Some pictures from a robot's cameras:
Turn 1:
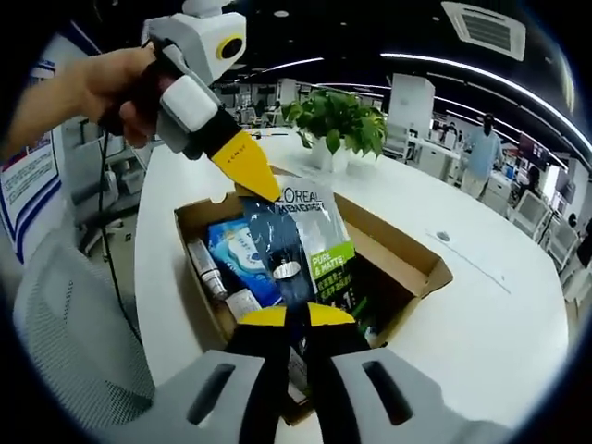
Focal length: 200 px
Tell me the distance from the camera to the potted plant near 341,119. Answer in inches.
21.1 inches
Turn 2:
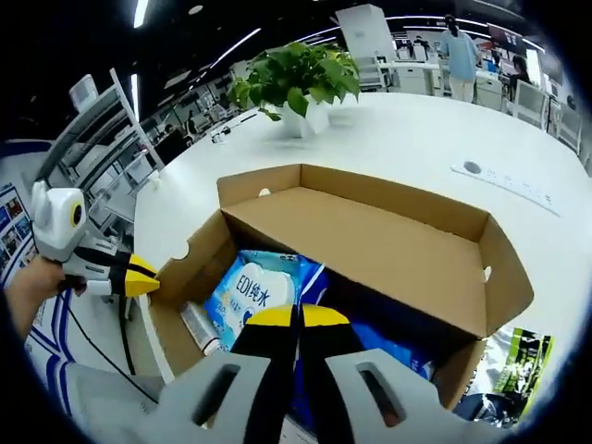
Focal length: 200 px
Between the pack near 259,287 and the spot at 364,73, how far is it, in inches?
131.5 inches
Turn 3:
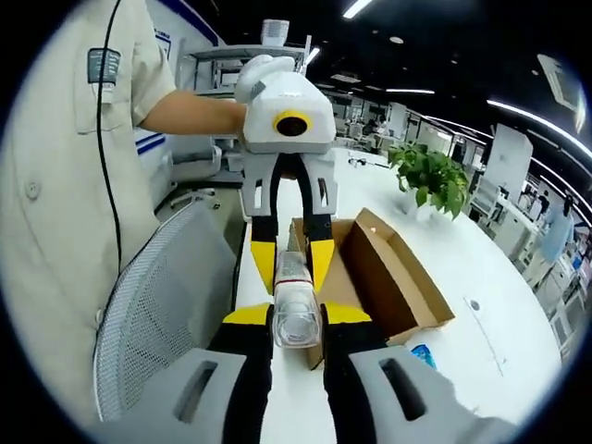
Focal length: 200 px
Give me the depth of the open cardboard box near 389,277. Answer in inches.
12.1 inches
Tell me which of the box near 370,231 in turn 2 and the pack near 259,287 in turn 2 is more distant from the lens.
the box
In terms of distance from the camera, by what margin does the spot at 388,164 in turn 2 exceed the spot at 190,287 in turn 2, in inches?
4.4 inches
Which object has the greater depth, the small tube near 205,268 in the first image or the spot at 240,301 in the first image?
the small tube near 205,268 in the first image
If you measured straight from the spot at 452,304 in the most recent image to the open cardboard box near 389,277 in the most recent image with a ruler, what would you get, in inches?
10.1 inches
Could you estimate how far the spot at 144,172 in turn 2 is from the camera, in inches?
63.3 inches
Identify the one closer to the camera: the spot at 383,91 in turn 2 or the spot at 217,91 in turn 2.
the spot at 383,91 in turn 2
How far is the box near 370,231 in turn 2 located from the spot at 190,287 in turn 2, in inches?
9.2 inches
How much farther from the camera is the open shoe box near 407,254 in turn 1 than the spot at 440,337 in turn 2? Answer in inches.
8.1 inches
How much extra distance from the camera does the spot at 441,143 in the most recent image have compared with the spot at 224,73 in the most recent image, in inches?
72.5 inches
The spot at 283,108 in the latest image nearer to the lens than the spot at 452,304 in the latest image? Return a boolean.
true
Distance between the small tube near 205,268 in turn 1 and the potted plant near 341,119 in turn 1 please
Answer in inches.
21.5 inches
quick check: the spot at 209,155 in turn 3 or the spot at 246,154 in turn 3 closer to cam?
the spot at 246,154 in turn 3
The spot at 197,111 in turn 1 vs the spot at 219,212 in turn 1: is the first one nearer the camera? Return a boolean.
true
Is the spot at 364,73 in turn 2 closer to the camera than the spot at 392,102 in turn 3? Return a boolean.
true
